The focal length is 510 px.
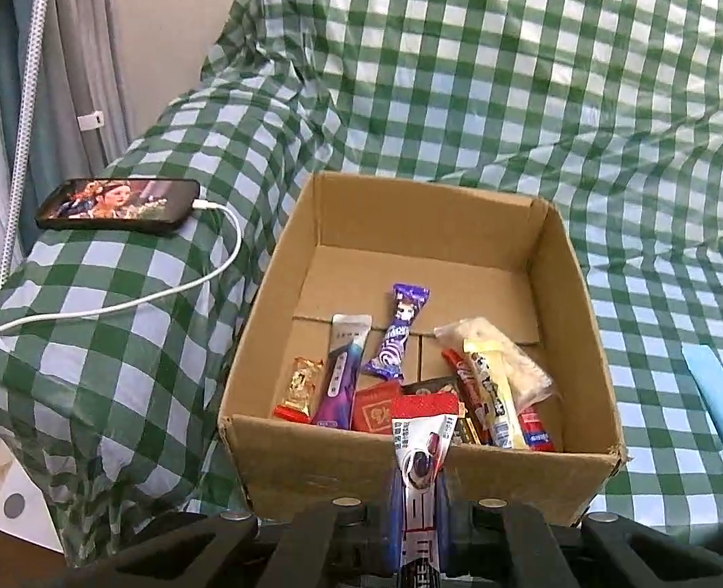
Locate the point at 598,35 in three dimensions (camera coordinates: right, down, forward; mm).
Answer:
(355, -421, 666)

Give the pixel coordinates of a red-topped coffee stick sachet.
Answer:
[423, 446]

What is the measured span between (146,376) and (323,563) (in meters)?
0.317

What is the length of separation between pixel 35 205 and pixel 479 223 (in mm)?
778

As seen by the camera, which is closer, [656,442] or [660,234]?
[656,442]

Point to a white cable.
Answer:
(114, 309)

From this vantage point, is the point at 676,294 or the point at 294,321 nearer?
the point at 294,321

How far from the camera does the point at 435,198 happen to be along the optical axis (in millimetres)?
556

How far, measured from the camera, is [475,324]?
1.576ft

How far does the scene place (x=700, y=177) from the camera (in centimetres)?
69.0

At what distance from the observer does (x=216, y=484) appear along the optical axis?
40.6 centimetres

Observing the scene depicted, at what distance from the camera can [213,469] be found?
41.3 cm

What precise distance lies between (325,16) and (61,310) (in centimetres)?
59.5

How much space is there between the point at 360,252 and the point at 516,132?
0.342 metres

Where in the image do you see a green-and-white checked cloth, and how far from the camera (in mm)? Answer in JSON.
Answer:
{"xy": [675, 172], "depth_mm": 691}

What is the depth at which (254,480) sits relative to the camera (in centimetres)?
34.6

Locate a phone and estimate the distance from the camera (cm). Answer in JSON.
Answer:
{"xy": [121, 207], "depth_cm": 42.3}

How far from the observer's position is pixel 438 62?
728mm

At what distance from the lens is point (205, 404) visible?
43.1 cm

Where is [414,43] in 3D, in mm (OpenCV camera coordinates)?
(72, -391, 719)

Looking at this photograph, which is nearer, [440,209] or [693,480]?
[693,480]
